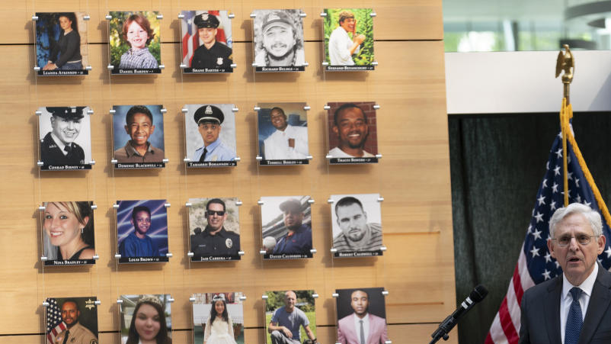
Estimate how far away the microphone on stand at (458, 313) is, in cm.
807.0
